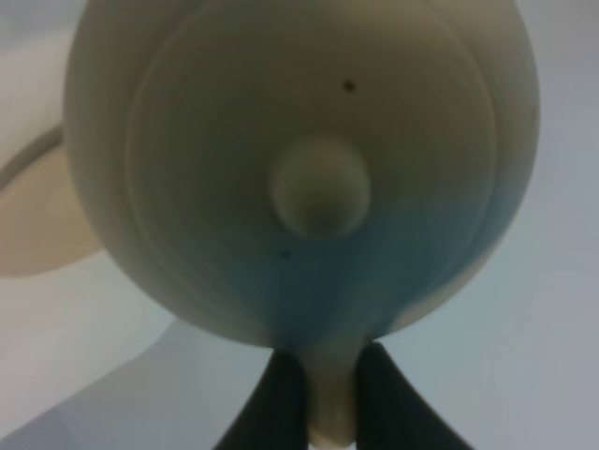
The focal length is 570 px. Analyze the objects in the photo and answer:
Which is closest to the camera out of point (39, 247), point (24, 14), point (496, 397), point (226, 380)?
point (24, 14)

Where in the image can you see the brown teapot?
(299, 159)

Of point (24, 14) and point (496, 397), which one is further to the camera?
point (496, 397)

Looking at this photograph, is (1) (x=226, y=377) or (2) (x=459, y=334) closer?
(2) (x=459, y=334)

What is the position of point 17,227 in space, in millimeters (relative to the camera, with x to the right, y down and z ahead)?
(-118, 1, 239)

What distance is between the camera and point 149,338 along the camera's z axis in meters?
0.583

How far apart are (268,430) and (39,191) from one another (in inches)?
7.13

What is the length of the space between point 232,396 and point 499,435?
0.261 metres

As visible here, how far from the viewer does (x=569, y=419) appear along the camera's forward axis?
418mm

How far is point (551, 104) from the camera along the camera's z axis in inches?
13.67

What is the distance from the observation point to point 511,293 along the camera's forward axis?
1.350ft

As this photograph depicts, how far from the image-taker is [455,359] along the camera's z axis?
46.4 cm

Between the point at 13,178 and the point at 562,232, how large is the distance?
1.045ft

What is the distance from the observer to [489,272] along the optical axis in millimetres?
417

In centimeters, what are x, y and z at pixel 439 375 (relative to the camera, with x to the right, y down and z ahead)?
(11.6, 12.5, 48.1)

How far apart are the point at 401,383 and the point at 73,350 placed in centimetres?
41.5

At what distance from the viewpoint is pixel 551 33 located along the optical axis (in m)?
0.332

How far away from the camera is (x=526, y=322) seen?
0.412m
